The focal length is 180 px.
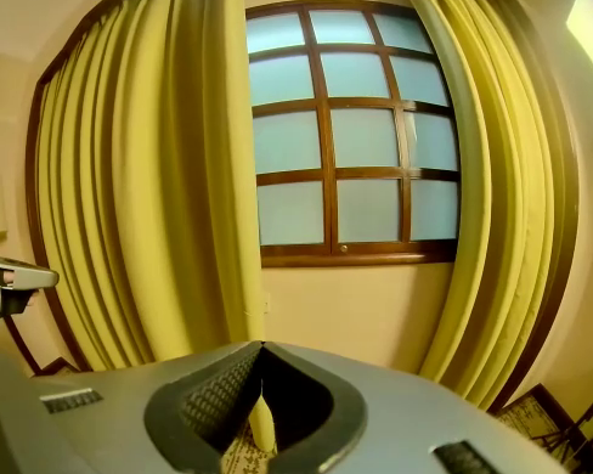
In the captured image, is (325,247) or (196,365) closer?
(196,365)

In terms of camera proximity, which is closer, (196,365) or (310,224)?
(196,365)

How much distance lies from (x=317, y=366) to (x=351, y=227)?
63.0 centimetres

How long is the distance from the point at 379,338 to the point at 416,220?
1.675ft

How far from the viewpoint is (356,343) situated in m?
0.739

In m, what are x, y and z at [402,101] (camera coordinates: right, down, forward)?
(0.410, -0.496, 0.570)

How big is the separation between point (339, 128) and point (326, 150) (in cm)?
9.6

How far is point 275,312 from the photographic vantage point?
0.728 meters

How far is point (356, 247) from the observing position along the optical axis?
2.200ft

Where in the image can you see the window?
(354, 129)

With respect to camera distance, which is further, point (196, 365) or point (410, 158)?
point (410, 158)

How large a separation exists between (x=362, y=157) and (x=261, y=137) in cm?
36.5

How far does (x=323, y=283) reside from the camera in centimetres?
69.6

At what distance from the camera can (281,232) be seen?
2.233 ft

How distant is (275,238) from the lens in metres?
0.685

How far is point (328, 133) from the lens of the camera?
605mm

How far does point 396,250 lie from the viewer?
66.5 cm

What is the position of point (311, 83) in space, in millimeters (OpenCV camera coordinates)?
(76, -560, 573)
